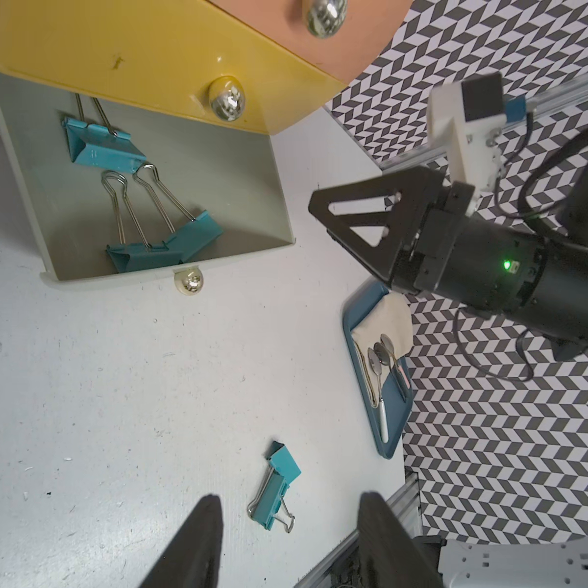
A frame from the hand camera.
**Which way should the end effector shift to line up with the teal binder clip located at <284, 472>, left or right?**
right

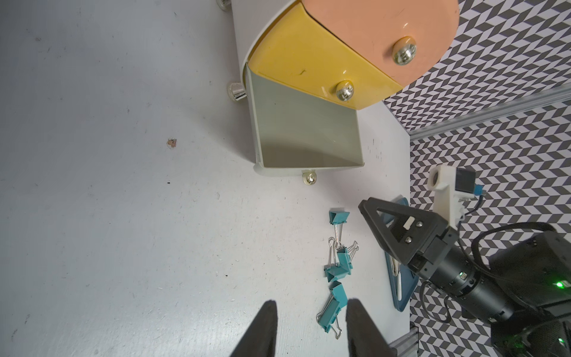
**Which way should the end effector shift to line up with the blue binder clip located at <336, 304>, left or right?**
right

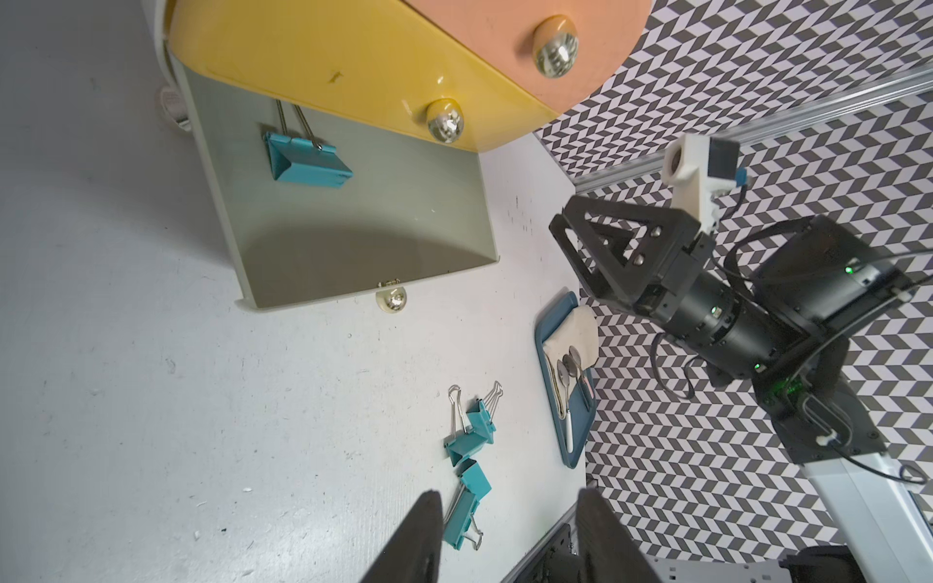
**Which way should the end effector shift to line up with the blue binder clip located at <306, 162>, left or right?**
left

